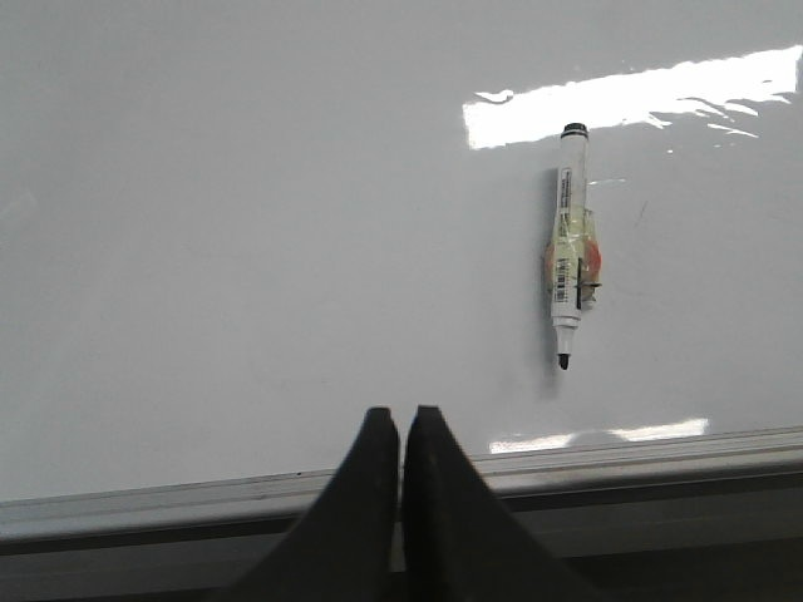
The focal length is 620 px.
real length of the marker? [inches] 5.3
